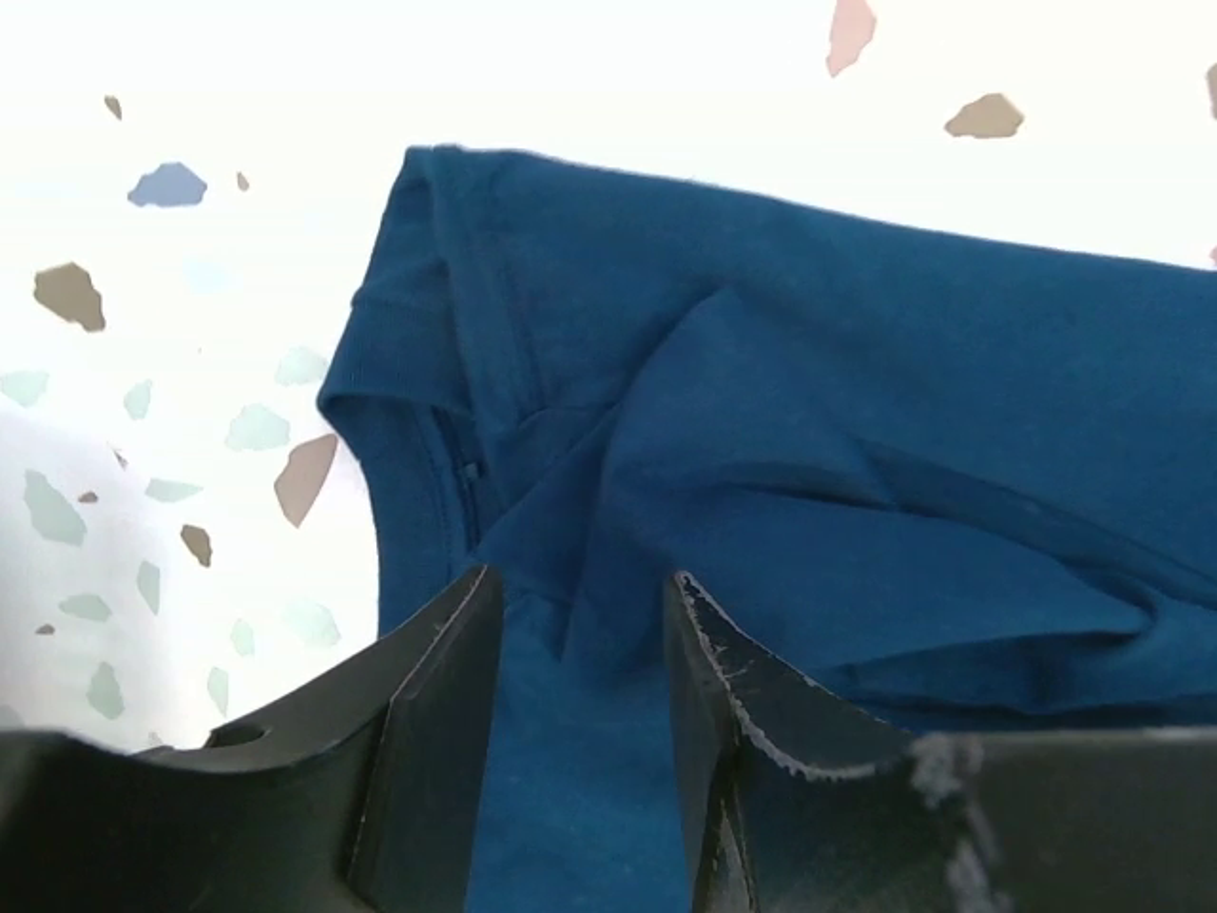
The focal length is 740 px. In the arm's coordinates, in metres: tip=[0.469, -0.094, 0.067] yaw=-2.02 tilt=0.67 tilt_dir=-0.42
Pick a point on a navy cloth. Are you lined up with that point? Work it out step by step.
Navy cloth: at (923, 447)
Where the gripper would land, going straight down: (589, 535)
Gap right in the picture ≈ 0.085 m
Gap up in the picture ≈ 0.022 m
Picture right, in the arm's axes = (cos(yaw), sin(yaw)) = (cos(-2.02), sin(-2.02)) = (-0.434, -0.901)
Picture up, in the arm's axes = (-sin(yaw), cos(yaw)) = (0.901, -0.434)
Move = gap right · picture right + gap up · picture up = 0.085 · (-0.434, -0.901) + 0.022 · (0.901, -0.434) = (-0.017, -0.086) m
Goal = tip + move = (0.469, -0.094) + (-0.017, -0.086) = (0.452, -0.180) m
Length of the move = √((-0.017)² + (-0.086)²) = 0.088 m
Lined up (within 0.02 m)? 0.088 ≥ 0.02, so no
